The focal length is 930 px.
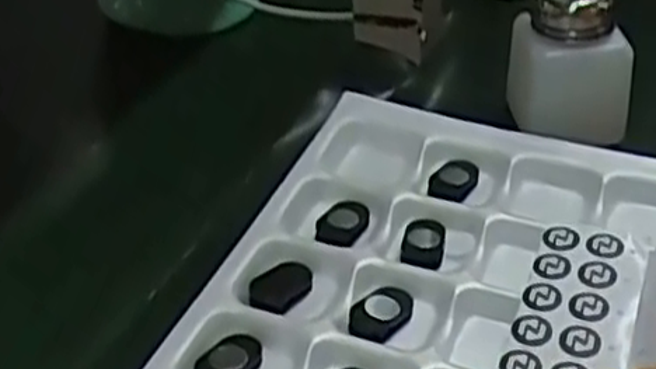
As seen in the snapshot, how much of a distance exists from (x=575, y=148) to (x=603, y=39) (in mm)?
52

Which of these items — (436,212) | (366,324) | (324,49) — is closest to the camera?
(366,324)

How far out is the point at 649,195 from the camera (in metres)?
0.408

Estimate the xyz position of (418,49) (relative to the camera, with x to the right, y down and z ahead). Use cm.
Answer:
(4.9, -7.4, 50.5)

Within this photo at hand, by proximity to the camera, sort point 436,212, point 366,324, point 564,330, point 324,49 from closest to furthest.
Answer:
point 564,330 < point 366,324 < point 436,212 < point 324,49

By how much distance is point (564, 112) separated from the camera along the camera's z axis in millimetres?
451

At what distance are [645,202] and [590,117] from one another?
2.39 inches

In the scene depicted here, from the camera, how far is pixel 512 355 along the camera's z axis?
312 mm

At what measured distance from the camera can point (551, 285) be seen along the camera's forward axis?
337 mm

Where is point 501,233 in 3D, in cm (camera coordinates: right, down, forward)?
(7.4, 2.1, 39.7)

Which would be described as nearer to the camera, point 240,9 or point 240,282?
point 240,282

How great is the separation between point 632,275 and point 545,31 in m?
0.139

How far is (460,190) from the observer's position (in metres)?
0.419

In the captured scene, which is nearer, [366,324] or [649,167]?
[366,324]

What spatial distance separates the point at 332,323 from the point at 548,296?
0.083 meters

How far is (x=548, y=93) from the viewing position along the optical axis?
17.46 inches

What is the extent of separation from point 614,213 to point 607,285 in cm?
8.2

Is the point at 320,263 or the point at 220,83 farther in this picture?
the point at 220,83

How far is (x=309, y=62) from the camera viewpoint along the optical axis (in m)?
0.521

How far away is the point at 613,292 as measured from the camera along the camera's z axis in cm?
33.0

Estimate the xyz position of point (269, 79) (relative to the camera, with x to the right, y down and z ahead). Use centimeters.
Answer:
(-3.4, -6.1, 53.7)

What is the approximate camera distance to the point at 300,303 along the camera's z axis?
1.251ft

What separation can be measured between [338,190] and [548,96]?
4.45 inches
